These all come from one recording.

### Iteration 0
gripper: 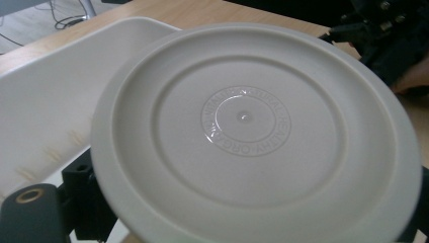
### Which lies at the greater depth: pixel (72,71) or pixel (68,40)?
Pixel (68,40)

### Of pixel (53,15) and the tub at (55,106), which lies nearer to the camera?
The tub at (55,106)


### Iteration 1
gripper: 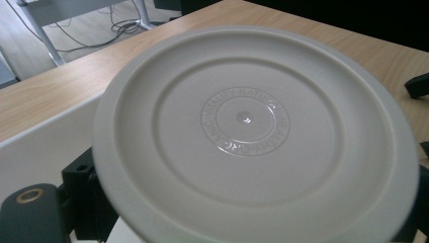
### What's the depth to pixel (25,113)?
About 0.275 metres


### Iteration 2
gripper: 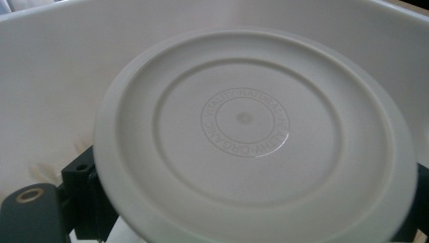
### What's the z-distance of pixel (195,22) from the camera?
About 0.133 metres

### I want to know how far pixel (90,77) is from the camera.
About 0.112 metres


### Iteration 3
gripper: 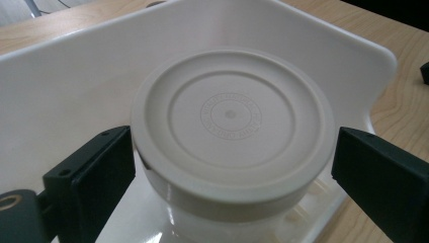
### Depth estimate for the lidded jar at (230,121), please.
About 0.086 metres


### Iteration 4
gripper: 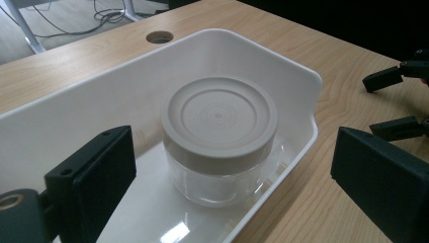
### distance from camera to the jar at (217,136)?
About 0.135 metres

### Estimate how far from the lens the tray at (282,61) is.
About 0.194 metres

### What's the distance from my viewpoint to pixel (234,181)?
About 0.144 metres


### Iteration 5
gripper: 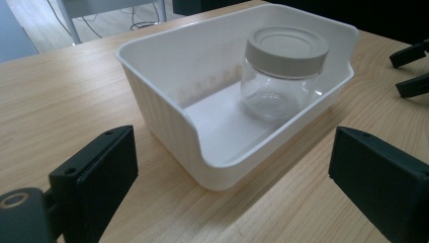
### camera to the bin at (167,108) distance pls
About 0.152 metres

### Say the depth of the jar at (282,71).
About 0.194 metres

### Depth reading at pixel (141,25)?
About 2.070 metres

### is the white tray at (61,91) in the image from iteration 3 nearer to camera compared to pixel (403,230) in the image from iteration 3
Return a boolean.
False

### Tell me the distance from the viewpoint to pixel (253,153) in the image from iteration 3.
About 0.076 metres

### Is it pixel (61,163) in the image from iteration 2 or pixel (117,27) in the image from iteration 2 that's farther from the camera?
Pixel (61,163) in the image from iteration 2

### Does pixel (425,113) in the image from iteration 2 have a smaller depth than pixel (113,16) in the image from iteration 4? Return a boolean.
True

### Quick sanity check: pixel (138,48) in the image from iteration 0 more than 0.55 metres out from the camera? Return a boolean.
False

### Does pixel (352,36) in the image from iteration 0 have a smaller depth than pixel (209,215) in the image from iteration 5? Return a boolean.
False

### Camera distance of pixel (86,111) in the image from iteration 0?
About 0.222 metres

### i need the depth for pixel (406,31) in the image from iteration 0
About 0.200 metres

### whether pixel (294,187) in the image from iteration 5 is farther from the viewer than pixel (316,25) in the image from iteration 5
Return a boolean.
False

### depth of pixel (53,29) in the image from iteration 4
About 1.676 metres

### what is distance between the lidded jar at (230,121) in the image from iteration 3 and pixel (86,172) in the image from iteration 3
About 0.051 metres

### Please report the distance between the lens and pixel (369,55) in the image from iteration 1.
About 0.329 metres

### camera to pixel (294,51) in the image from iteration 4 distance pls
About 0.382 metres

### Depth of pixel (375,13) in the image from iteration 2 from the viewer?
About 0.098 metres

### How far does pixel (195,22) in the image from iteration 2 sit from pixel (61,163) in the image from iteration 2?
About 0.117 metres

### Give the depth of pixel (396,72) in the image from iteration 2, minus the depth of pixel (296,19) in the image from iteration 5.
-0.183 metres

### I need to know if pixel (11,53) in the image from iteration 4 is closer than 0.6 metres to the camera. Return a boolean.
False

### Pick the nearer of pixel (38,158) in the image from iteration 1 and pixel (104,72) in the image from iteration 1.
Pixel (38,158) in the image from iteration 1

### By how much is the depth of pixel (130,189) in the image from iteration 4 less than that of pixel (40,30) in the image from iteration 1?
1.188 metres

